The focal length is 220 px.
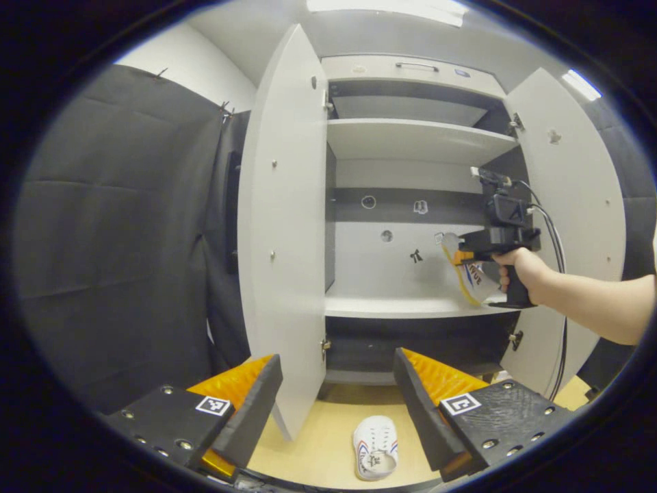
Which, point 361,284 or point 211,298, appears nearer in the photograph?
point 361,284

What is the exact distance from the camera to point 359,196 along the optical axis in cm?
64.3

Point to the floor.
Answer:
(317, 445)

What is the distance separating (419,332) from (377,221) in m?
0.435

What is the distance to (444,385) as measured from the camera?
8.3 centimetres

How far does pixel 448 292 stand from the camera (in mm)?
503

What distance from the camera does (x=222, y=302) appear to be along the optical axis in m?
0.895

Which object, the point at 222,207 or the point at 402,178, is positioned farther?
the point at 222,207

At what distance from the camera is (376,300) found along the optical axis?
0.448 m

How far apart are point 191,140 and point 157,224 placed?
470 millimetres

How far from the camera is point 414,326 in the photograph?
63.6 centimetres

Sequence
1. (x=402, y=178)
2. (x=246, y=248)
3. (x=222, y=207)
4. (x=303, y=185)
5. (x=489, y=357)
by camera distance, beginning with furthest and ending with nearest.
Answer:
1. (x=222, y=207)
2. (x=402, y=178)
3. (x=489, y=357)
4. (x=303, y=185)
5. (x=246, y=248)

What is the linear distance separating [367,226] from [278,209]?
0.461m

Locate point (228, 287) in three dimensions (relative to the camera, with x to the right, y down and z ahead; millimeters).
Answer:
(-445, 207, 888)

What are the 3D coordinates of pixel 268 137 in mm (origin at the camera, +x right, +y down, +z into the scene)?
(-58, -117, 179)

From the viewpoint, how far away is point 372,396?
1.509 ft

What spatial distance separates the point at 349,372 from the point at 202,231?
0.865 m

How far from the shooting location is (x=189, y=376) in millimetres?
657
